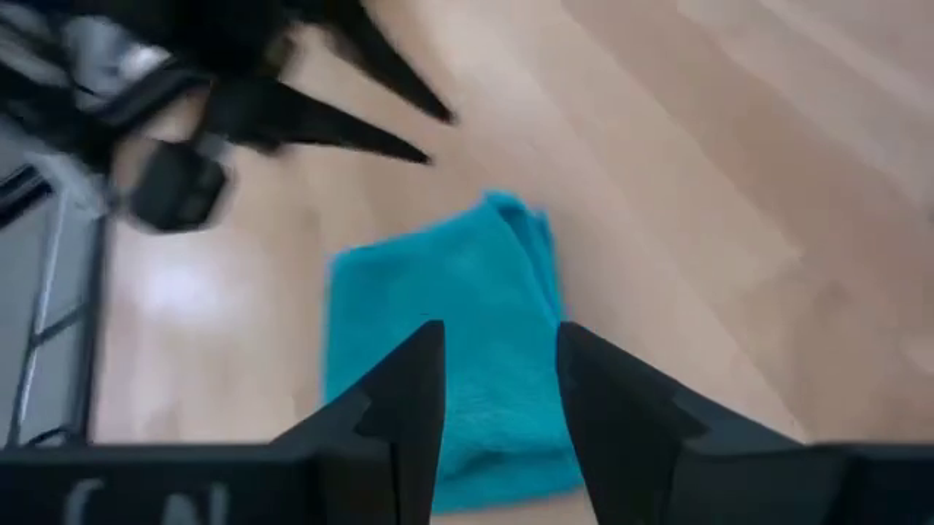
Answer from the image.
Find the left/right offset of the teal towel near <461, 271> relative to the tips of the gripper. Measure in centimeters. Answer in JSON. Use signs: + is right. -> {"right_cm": -1.5}
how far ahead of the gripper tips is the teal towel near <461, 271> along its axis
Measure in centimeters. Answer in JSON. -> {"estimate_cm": 16.3}
